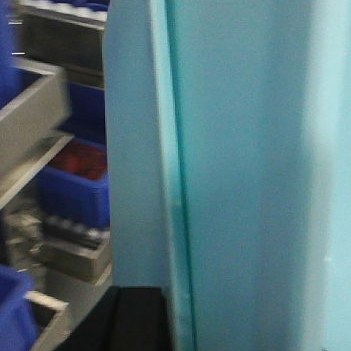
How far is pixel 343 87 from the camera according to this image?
16.8cm

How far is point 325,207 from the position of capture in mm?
64

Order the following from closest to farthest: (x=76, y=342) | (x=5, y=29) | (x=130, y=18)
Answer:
(x=76, y=342) → (x=130, y=18) → (x=5, y=29)

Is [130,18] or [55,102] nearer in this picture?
[130,18]

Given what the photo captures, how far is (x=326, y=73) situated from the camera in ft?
0.20

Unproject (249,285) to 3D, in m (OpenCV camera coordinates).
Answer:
(0.012, 0.018, 0.079)

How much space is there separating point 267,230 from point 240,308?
0.02 meters

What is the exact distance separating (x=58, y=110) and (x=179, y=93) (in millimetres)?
521

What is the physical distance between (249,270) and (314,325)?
0.01 metres

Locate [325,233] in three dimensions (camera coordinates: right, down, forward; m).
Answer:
(0.020, 0.008, 0.064)

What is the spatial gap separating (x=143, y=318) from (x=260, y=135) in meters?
0.04

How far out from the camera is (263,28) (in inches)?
2.92

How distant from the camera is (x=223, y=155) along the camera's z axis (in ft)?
0.28

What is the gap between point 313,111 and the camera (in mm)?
63

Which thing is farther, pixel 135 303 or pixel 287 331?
pixel 135 303

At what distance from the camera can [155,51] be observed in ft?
0.35

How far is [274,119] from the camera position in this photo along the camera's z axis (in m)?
0.07

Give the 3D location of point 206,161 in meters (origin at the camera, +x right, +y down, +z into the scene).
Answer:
(0.006, -0.003, 0.093)

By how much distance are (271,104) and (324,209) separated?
0.69 inches

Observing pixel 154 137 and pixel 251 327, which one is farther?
pixel 154 137

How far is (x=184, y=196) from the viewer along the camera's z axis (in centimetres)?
10.1

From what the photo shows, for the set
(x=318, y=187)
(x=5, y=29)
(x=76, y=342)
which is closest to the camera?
(x=318, y=187)

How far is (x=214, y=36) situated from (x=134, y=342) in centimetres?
5.7
